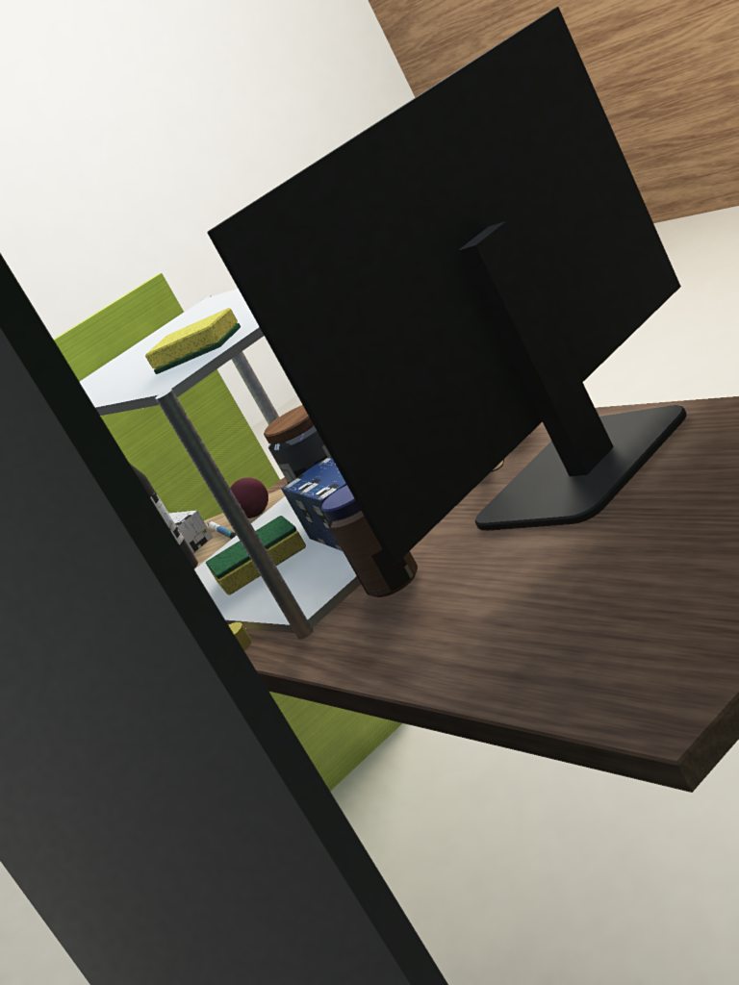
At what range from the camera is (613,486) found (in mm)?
1342

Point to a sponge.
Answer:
(192, 340)

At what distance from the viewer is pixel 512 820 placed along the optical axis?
2048mm

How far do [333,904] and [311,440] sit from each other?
897 mm

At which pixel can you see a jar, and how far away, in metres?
(365, 547), 1.372 metres

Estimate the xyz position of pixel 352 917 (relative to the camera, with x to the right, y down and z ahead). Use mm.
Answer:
(-10, 247, 777)

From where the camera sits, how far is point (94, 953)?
160.7 centimetres

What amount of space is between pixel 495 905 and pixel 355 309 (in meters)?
1.012

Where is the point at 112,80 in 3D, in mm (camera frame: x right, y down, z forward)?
(-909, -1455, 4717)

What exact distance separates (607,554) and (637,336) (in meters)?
2.657

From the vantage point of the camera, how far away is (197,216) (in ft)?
16.086

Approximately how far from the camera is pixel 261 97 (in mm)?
5030

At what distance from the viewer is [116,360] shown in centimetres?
166.6

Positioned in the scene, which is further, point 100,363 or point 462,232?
point 100,363

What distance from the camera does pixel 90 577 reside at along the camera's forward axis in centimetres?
76.1

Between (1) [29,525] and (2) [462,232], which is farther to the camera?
(2) [462,232]

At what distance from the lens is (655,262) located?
5.077 ft

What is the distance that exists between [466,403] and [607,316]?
0.253 meters

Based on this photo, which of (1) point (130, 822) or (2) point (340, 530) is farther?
(2) point (340, 530)
